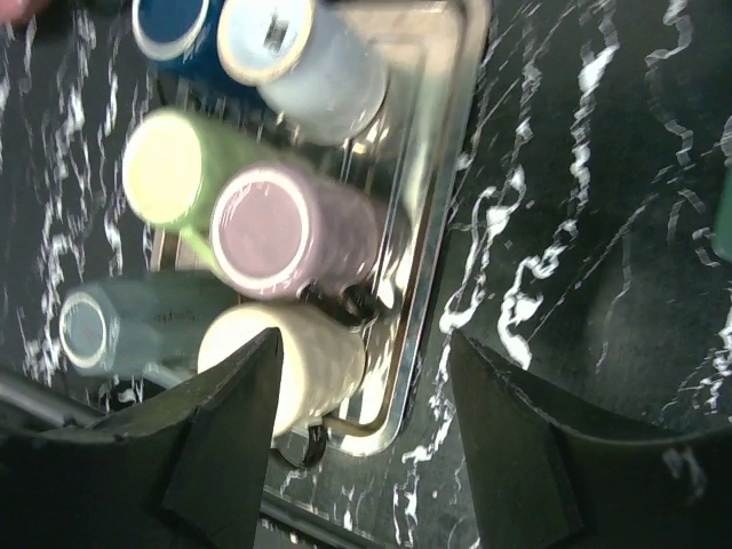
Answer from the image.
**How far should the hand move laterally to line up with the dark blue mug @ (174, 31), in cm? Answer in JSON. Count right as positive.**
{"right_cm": -12.8}

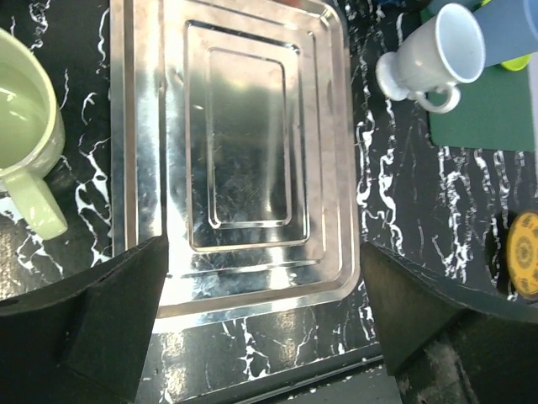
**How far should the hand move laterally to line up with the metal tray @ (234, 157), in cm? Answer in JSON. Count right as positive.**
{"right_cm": -3.5}

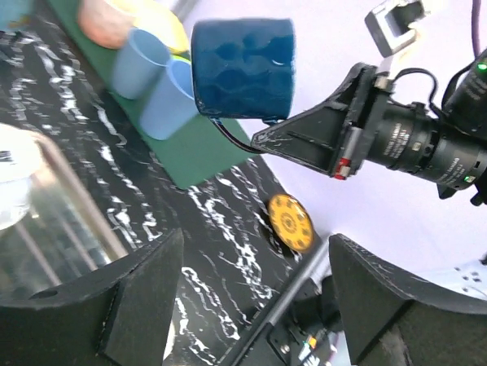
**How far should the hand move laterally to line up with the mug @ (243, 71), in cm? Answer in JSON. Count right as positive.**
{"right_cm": -1.3}

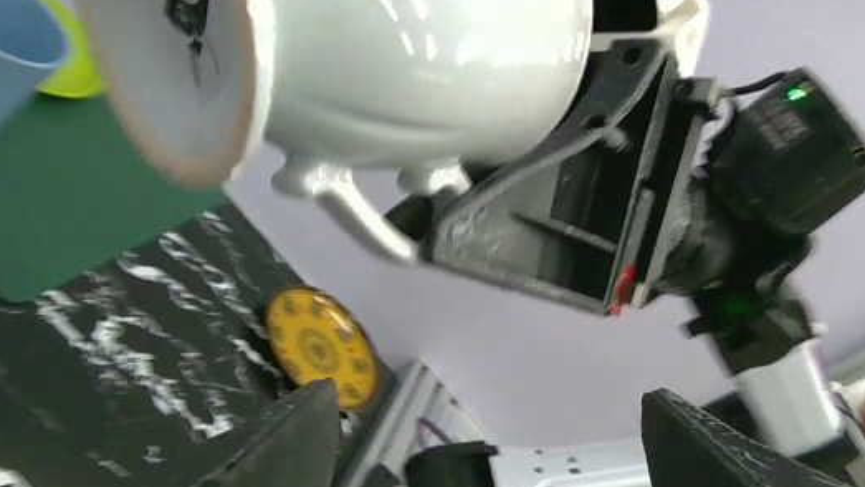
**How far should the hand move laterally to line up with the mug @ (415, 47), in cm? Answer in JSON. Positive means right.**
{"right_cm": -1.6}

